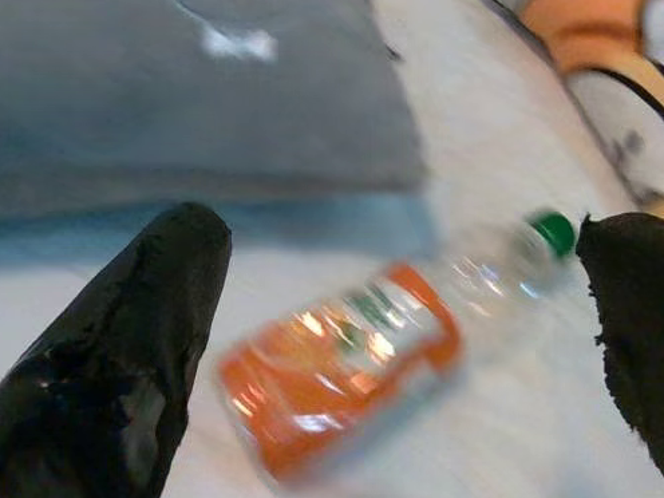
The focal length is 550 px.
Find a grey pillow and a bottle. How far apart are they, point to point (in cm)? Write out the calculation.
Grey pillow: pixel (157, 35), depth: about 23.1 cm
Bottle: pixel (315, 376), depth: about 21.8 cm
Offset across the image: about 15.4 cm
Depth offset = 23.1 - 21.8 = 1.3 cm
Total distance = sqrt(offset across the image^2 + depth offset^2) = sqrt(15.4^2 + 1.3^2) = 15.5 cm
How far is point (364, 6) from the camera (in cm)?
27.0
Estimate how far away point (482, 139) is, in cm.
37.8
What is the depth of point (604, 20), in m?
0.396
